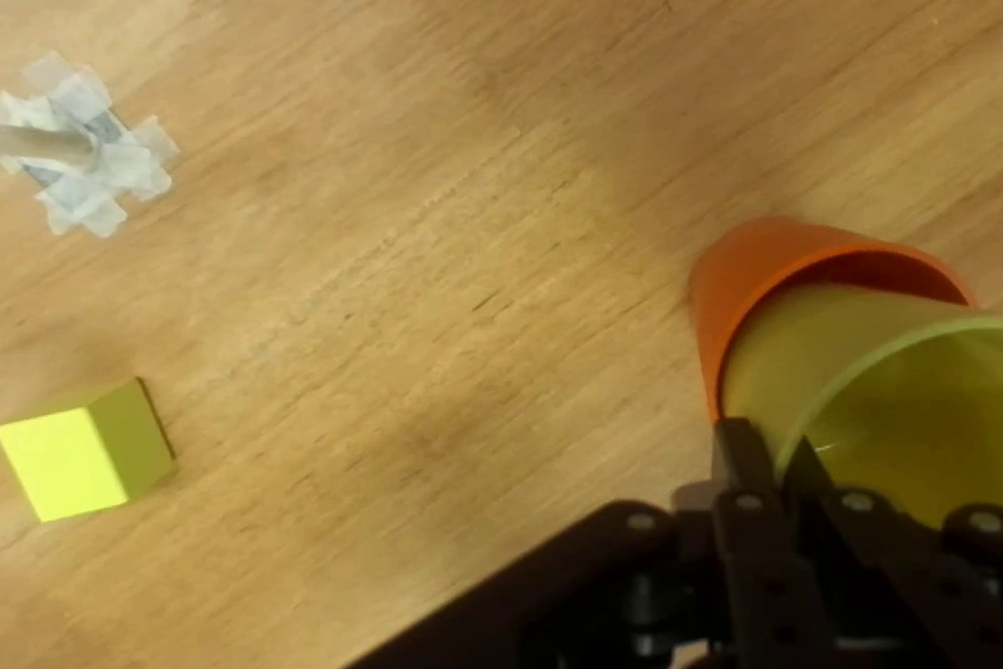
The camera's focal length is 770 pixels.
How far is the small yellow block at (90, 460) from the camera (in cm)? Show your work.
Physical size ≈ 3.7 cm
Opposite edges: (64, 397), (109, 506)
Apparent size = √((109 − 64)² + (506 − 397)²) = 118 px
Depth = focal length × physical size ÷ apparent size = 770 × 3.7 ÷ 118 = 24.1 cm
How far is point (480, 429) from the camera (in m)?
0.291
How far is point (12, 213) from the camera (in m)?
0.242
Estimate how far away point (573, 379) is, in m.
0.290
